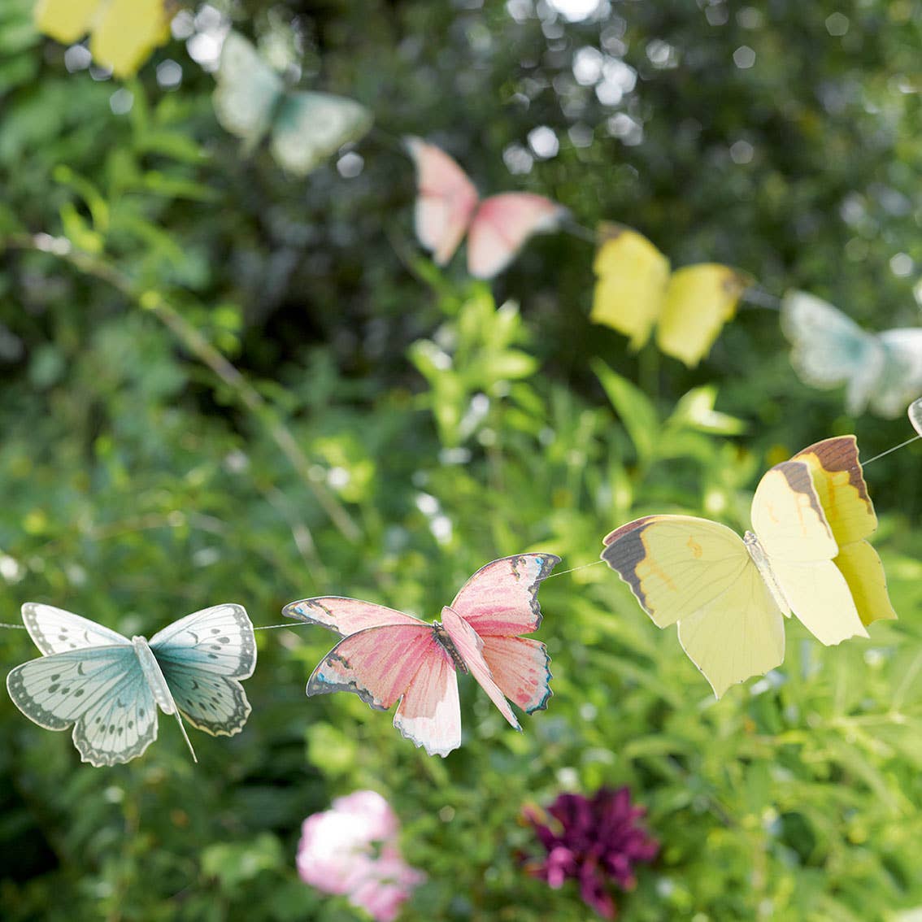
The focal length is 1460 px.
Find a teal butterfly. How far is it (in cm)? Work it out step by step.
Pixel: (133, 678)
Edges: (6, 687), (252, 670)
Span in pixels = sqrt((252 - 6)**2 + (687 - 670)**2) = 247 px
Actual span ~ 9.7 cm
Depth = focal length * actual span / span in pixels = 1460 * 9.7 / 247 = 57.3 cm
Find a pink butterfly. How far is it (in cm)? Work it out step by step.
Pixel: (440, 651)
Edges: (312, 673), (539, 624)
Span in pixels = sqrt((539 - 312)**2 + (673 - 624)**2) = 232 px
Actual span ~ 9.1 cm
Depth = focal length * actual span / span in pixels = 1460 * 9.1 / 232 = 57.3 cm
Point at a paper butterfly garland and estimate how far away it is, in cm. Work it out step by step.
Pixel: (763, 565)
Edges: (646, 612), (876, 524)
Span in pixels = sqrt((876 - 646)**2 + (612 - 524)**2) = 246 px
Actual span ~ 9.3 cm
Depth = focal length * actual span / span in pixels = 1460 * 9.3 / 246 = 55.2 cm
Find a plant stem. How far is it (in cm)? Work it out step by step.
Pixel: (207, 358)
Edges: (36, 234), (359, 533)
Span in pixels = sqrt((359 - 36)**2 + (533 - 234)**2) = 440 px
Actual span ~ 31.6 cm
Depth = focal length * actual span / span in pixels = 1460 * 31.6 / 440 = 104.9 cm
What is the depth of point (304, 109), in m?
0.98
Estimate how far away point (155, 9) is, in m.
0.93
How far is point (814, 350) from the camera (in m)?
0.84
